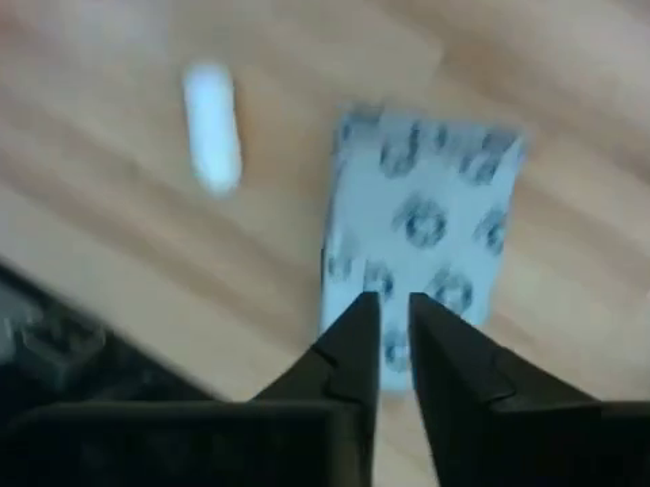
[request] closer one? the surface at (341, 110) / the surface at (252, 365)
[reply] The surface at (341, 110)
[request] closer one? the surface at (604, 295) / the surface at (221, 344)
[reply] The surface at (604, 295)
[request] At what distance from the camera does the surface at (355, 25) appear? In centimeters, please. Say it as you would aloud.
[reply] Twenty-eight centimetres
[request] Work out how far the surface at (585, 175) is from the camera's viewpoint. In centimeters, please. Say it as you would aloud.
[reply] Twenty-eight centimetres
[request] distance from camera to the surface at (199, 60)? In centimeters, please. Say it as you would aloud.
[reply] Thirty-one centimetres
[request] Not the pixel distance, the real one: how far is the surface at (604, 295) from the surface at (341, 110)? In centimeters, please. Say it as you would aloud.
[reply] Twenty-three centimetres
